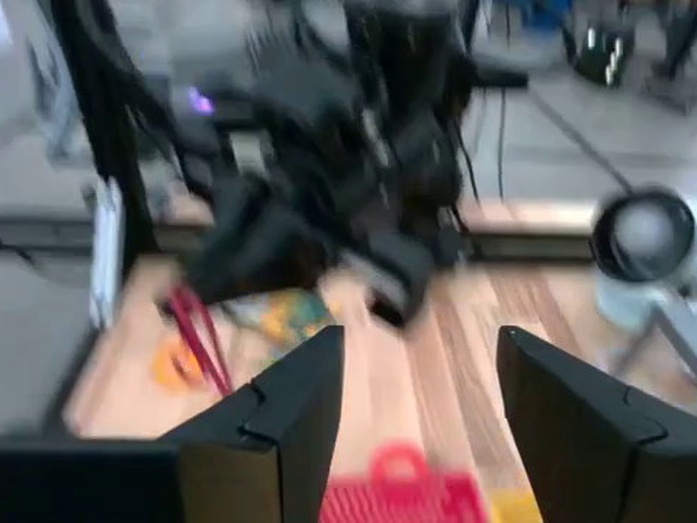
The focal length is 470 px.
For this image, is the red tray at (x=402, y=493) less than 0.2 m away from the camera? no
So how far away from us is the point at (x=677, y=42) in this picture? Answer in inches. Depth: 154.6 in.
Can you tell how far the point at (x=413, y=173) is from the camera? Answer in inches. It's roughly 11.9 in from the lens.
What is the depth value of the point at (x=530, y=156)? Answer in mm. Its depth is about 3036 mm.
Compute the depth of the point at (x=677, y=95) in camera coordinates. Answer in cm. It's roughly 394.5 cm from the lens.
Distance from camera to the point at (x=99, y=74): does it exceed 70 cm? no
